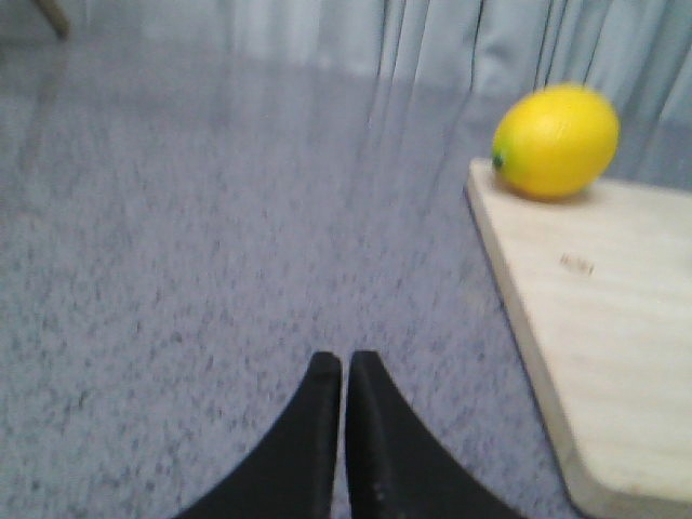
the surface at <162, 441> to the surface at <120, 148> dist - 27.0 cm
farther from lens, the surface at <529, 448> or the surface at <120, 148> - the surface at <120, 148>
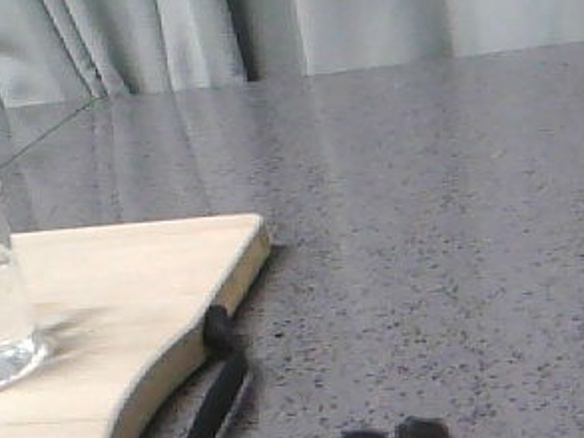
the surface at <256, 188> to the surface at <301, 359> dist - 19.8 cm
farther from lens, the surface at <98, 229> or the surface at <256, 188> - the surface at <256, 188>
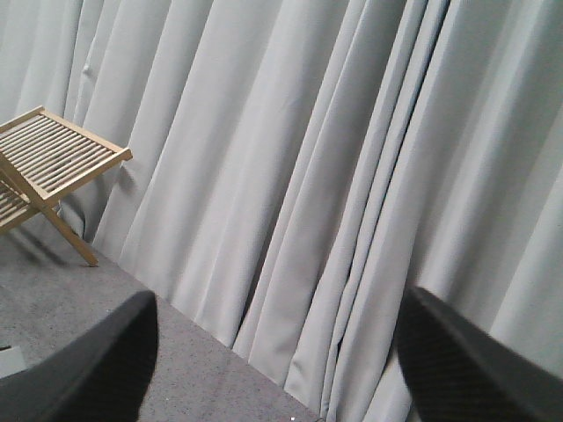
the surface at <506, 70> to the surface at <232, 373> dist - 63.4 cm
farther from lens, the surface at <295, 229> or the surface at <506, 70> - the surface at <295, 229>
